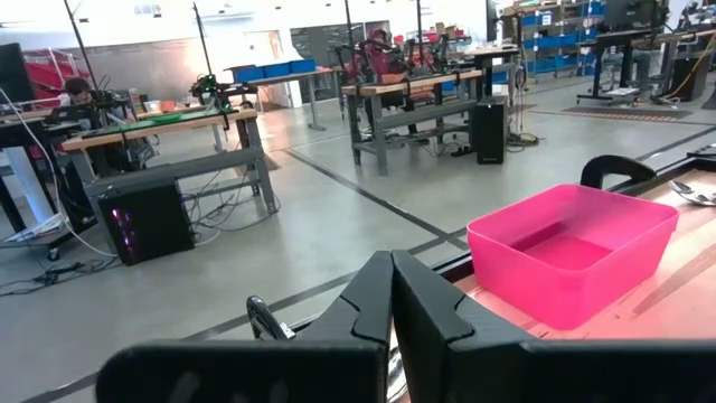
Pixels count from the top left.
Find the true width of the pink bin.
About 204 millimeters.
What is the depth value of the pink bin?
About 436 millimeters.
